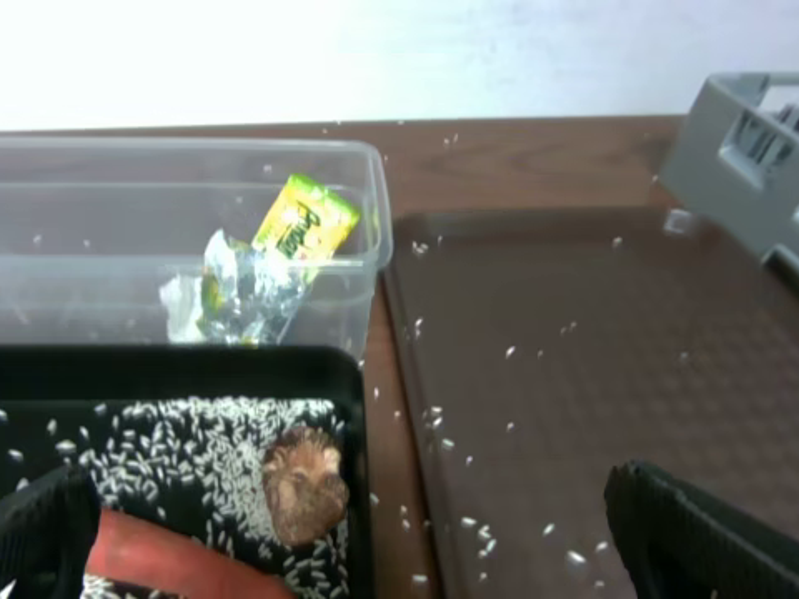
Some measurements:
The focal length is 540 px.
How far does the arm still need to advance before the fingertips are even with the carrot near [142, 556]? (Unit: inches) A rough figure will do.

4 in

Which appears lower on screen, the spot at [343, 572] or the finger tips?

the spot at [343, 572]

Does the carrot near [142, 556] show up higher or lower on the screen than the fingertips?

lower

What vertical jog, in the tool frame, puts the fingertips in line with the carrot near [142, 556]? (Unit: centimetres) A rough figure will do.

down: 13 cm

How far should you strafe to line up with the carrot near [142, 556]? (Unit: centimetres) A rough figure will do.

left: 9 cm

